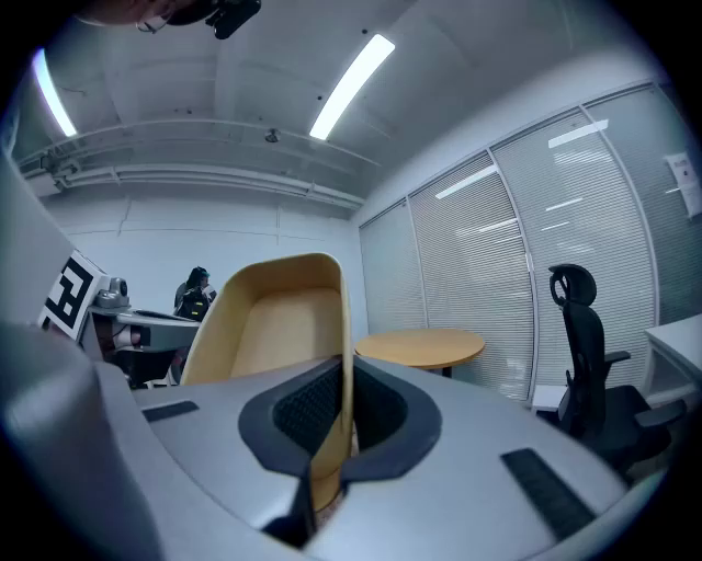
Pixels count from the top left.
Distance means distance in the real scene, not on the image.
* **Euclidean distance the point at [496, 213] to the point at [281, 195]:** 2.95 m.
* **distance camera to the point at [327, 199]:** 2.53 m.
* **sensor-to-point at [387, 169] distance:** 2.24 m.
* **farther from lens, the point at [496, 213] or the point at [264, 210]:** The point at [264, 210].
